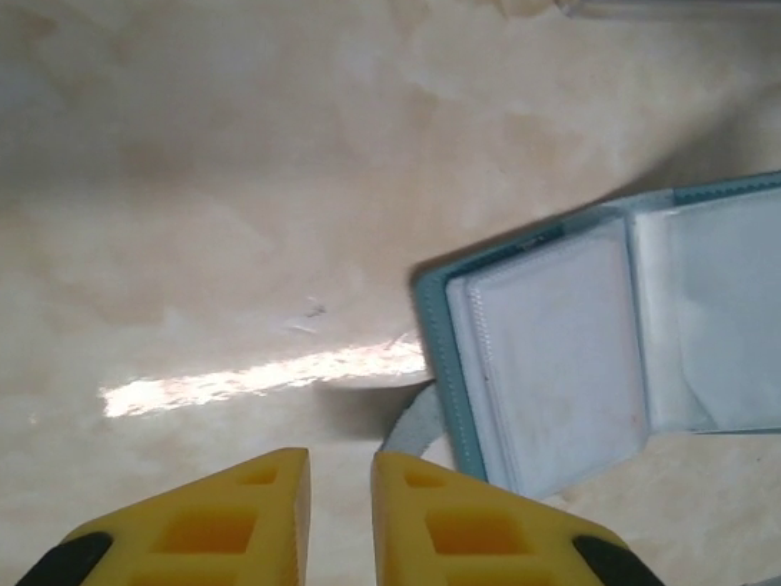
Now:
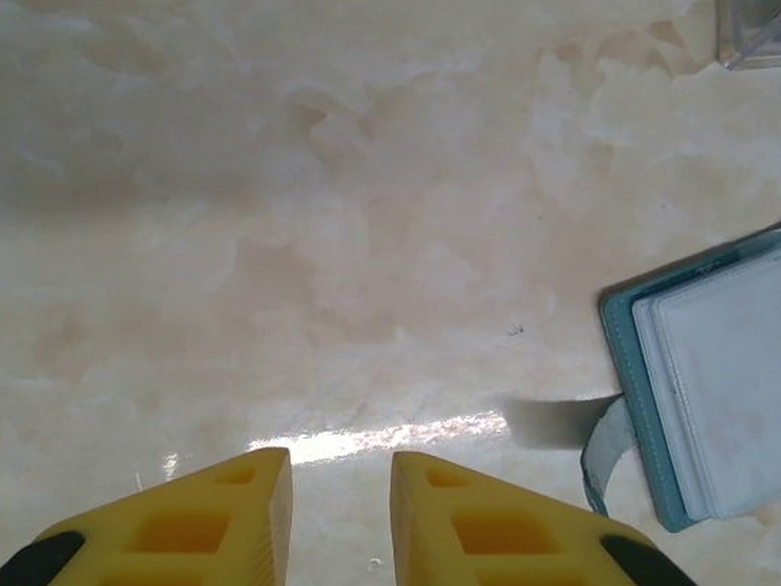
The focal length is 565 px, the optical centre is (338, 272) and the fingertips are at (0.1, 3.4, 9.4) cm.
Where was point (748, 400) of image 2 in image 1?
[560, 386]
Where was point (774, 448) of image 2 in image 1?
[581, 431]
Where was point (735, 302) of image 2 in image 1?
[554, 283]
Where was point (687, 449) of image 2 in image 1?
[496, 436]
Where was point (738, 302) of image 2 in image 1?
[557, 283]
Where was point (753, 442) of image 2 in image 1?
[561, 427]
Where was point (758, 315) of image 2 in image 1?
[576, 297]
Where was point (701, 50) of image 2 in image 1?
out of view
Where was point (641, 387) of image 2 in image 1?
[452, 374]
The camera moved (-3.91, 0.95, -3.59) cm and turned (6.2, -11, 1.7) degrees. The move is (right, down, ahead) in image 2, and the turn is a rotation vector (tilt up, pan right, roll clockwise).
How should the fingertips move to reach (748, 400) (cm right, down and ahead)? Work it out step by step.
Match in image 1: (560, 386)
Lens distortion: small
With the camera's turn undone = (560, 386) rotated by (-6.2, 11, -1.7) degrees = (712, 458)
Disparity in y = 458 - 400 = 58 px
Pixels from centre = 458 - 272 = 186 px
Depth = (focal length * move down - pixels from centre * move ahead) / disparity = (565 * 0.95 - 186 * (-3.59)) / 58 = (536.75 - (-667.74)) / 58 = 1204.49 / 58 = 20.8 cm
Right of the camera ≈ 15.4 cm
Down from the camera ≈ 4.8 cm
From the fingertips = (right, down, depth) - fingertips = (15.4, 4.8, 20.8) - (0.1, 3.4, 9.4) = (15.3, 1.4, 11.4) cm
Between the fingers? no
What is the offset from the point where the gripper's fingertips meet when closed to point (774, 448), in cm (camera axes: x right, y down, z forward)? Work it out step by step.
Match in image 1: (581, 431)
Lens distortion: small
With the camera's turn undone = (581, 431) rotated by (-6.2, 11, -1.7) degrees = (743, 512)
Disparity in y = 512 - 448 = 64 px
Pixels from centre = 512 - 272 = 240 px
Depth = (focal length * move down - pixels from centre * move ahead) / disparity = (565 * 0.95 - 240 * (-3.59)) / 64 = (536.75 - (-861.6)) / 64 = 1398.35 / 64 = 21.8 cm
Right of the camera ≈ 17.1 cm
Down from the camera ≈ 6.9 cm
From the fingertips = (right, down, depth) - fingertips = (17.1, 6.9, 21.8) - (0.1, 3.4, 9.4) = (17.0, 3.5, 12.4) cm
Between the fingers? no
